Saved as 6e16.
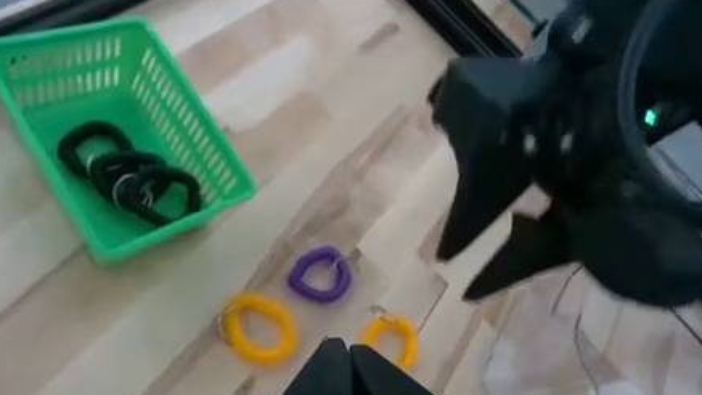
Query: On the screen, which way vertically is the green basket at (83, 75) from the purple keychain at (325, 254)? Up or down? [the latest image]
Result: Up
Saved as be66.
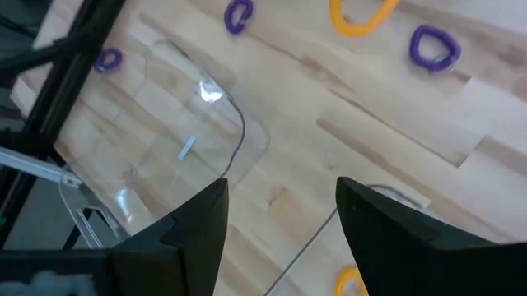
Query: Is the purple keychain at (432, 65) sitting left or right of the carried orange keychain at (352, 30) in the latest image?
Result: Right
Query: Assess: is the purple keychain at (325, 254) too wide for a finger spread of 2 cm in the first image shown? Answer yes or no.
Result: Yes
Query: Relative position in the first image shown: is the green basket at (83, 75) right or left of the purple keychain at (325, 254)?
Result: Left
